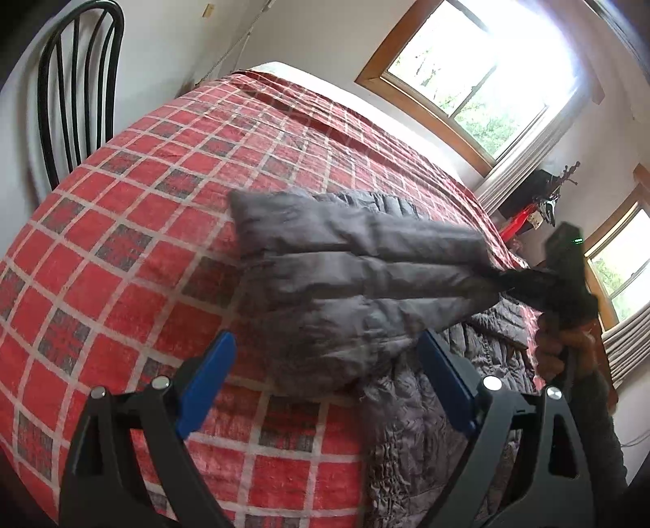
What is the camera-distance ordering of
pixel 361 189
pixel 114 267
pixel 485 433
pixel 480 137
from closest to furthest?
pixel 485 433 → pixel 114 267 → pixel 361 189 → pixel 480 137

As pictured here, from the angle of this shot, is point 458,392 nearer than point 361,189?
Yes

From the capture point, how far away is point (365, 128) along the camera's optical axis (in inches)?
24.86

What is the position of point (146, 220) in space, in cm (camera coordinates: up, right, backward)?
(4.6, -16.4, -18.5)

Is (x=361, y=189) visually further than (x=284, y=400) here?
Yes

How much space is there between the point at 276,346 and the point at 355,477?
0.420ft

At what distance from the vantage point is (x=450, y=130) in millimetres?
1752

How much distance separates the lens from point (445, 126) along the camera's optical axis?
172.2 cm

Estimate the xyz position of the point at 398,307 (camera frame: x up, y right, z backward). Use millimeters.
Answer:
(-29, 58, -189)

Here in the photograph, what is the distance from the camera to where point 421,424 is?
185 mm

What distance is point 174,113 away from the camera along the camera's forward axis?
29.2 centimetres

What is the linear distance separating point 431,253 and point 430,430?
16.7 centimetres

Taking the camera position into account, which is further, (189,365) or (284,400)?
(284,400)

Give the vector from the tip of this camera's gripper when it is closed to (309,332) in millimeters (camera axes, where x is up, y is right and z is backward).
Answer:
(-6, -10, -29)

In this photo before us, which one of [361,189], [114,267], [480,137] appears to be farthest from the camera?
[480,137]

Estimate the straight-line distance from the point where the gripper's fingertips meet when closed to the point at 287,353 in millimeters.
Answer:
50

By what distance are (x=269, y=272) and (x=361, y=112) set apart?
31.99 inches

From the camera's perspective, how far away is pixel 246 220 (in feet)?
0.571

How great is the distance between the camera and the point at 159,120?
0.880 feet

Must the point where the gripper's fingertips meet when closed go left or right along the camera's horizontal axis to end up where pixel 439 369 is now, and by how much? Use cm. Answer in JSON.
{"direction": "right", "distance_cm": 4.8}

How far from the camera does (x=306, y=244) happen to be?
0.577 feet

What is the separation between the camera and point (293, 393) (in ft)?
0.554

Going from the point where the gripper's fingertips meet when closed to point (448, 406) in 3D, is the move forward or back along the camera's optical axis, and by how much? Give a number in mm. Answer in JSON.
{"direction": "back", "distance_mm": 53}

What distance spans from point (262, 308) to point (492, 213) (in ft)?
8.949

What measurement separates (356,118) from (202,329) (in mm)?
741

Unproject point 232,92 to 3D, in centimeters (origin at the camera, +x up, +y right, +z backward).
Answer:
(38.7, -20.2, -41.8)

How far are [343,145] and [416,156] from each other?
1.212 feet
